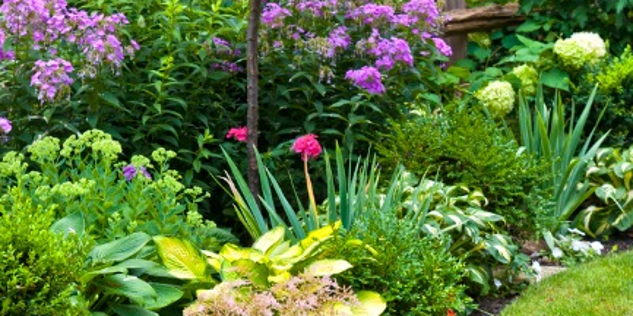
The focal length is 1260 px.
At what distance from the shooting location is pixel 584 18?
882cm

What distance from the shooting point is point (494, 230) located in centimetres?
624

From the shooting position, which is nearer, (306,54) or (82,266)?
(82,266)

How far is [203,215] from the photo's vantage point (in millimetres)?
6261

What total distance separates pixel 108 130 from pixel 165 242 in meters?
1.27

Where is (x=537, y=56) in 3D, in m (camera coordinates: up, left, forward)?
(0.68, -1.48, 8.53)

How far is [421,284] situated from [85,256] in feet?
4.63

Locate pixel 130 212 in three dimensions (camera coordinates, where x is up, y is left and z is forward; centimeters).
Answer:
(-22, 74, 502)

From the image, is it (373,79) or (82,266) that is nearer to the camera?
(82,266)

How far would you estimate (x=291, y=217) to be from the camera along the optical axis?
17.7 feet

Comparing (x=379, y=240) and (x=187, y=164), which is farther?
(x=187, y=164)

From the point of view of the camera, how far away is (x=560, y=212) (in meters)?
7.04

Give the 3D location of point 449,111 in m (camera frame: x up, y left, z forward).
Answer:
(0.27, -0.77, 7.28)

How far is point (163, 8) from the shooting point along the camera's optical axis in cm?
642

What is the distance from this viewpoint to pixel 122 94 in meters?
5.95

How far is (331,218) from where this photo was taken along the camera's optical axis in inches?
215

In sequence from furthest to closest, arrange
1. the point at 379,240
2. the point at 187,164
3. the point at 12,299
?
the point at 187,164, the point at 379,240, the point at 12,299

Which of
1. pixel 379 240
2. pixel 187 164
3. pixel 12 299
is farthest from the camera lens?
pixel 187 164

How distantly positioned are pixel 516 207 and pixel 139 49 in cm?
216

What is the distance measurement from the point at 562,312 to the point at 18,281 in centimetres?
250

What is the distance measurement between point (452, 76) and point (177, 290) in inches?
148

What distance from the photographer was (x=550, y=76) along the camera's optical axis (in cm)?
824

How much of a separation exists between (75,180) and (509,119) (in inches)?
148
